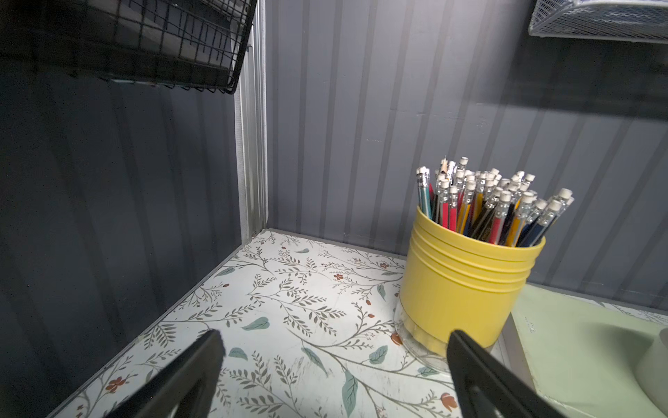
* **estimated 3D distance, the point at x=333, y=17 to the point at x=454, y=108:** 9.7 inches.
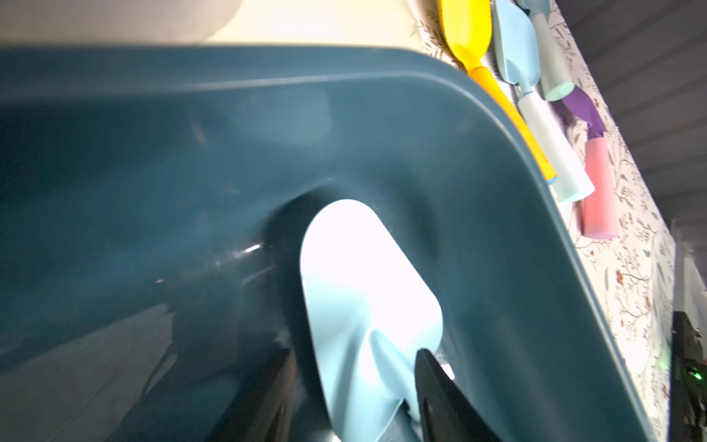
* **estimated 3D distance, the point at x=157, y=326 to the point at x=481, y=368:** 5.7 inches.
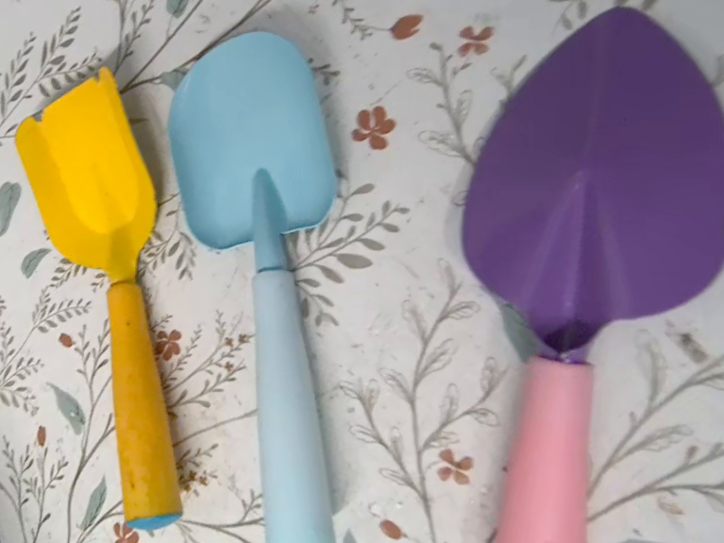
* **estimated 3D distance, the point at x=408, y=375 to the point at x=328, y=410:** 1.3 inches.
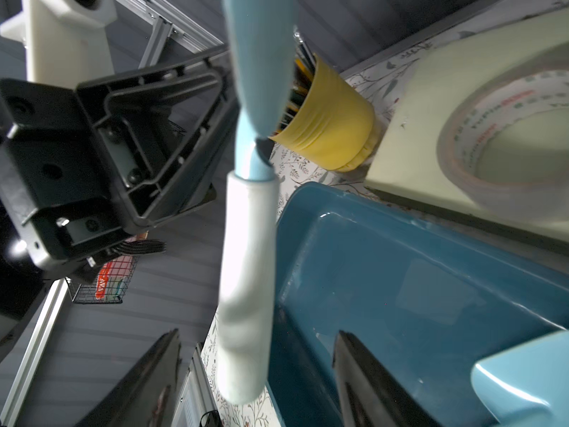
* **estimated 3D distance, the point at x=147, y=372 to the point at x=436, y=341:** 10.4 inches.
